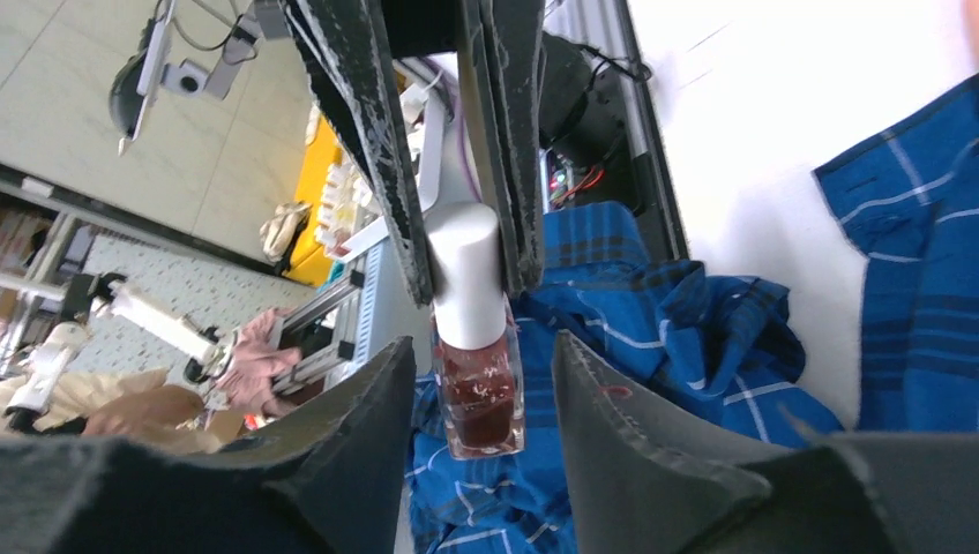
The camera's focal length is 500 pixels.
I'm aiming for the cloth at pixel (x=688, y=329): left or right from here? Looks like right.
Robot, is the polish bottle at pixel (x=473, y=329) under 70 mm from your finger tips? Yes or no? Yes.
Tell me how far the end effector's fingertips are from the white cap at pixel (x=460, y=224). My estimate: 60 mm.
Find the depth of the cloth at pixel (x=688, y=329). Looks like 234 mm.
